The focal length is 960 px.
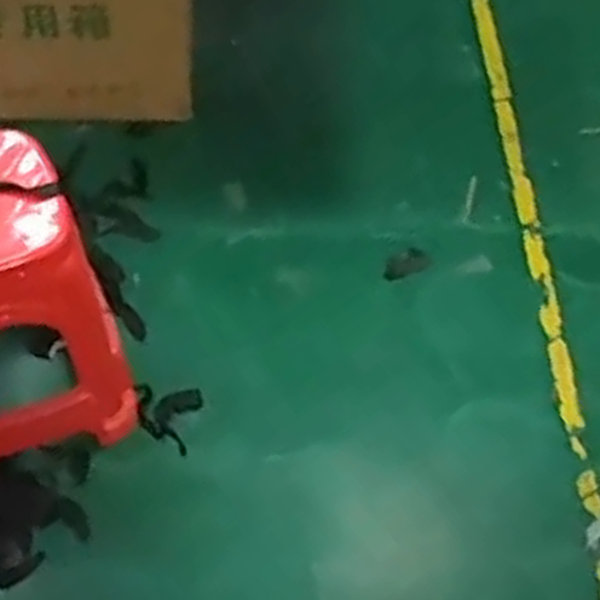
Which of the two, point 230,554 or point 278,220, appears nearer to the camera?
point 230,554

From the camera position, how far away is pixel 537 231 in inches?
84.79

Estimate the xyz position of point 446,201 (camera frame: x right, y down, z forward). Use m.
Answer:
(0.332, -0.221, 2.194)

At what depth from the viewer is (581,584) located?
1.686 metres

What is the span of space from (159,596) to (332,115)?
1228 millimetres

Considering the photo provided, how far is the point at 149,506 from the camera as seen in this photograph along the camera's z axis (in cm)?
167.2

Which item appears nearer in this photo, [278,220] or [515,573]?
[515,573]

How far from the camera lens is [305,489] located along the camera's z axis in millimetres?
1740

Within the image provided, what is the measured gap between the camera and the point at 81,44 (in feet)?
6.729

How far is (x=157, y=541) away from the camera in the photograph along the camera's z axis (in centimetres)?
164.0

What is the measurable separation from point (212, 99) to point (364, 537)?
106.6cm

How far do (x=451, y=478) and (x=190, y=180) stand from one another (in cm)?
86.5

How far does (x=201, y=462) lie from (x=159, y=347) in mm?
258

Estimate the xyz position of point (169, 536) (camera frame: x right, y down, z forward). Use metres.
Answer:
(-0.226, 0.410, 1.647)

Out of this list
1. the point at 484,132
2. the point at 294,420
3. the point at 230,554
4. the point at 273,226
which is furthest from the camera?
the point at 484,132

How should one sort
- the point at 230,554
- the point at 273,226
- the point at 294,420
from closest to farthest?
the point at 230,554 → the point at 294,420 → the point at 273,226

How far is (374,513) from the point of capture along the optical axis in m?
1.728

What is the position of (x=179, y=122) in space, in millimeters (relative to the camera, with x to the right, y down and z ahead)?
(-270, -396, 2193)

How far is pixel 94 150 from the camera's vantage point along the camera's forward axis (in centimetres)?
208.5

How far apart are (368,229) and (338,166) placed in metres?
0.189

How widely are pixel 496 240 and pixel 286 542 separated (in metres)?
0.844

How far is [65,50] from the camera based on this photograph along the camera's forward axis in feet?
6.759

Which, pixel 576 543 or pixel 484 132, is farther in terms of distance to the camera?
pixel 484 132
